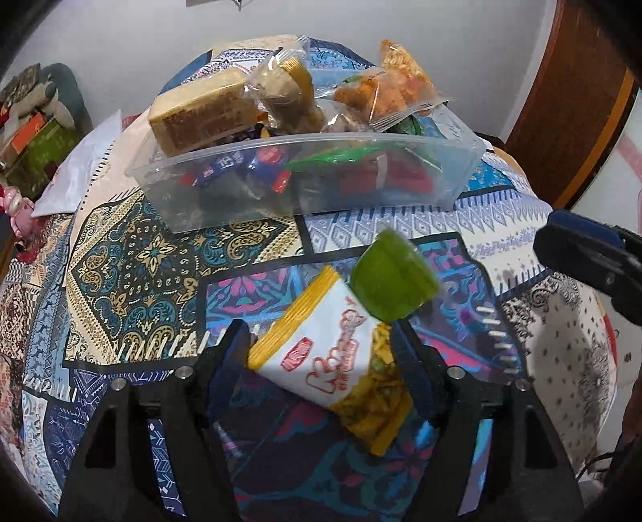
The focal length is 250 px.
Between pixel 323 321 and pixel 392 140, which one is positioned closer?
pixel 323 321

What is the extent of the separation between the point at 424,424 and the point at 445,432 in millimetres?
74

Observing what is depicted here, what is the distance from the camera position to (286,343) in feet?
0.37

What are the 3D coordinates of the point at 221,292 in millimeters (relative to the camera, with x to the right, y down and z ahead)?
(-64, 21, 147)

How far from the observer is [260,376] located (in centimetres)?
11.9

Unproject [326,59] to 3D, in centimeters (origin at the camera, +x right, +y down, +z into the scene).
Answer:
(1.0, -40.5, 38.1)

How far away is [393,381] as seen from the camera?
9.9 centimetres

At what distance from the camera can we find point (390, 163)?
0.502 ft

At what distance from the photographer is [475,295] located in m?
0.15

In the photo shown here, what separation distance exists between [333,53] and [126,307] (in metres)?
0.57

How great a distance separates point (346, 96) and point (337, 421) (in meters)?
0.22

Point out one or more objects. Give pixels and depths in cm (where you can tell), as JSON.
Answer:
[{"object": "clear plastic bin", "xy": [449, 176]}, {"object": "white pillow", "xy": [80, 168]}, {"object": "green jelly cup", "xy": [389, 281], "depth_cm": 11.8}, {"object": "tan cake slab", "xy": [200, 108], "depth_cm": 12.2}]

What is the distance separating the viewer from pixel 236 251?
0.16 meters

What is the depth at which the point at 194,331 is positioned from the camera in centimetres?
13.0

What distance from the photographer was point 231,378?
8.6 cm

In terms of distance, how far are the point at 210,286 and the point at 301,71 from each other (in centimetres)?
15.4

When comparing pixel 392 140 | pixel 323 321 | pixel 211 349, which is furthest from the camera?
pixel 392 140

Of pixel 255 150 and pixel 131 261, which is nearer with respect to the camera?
pixel 255 150
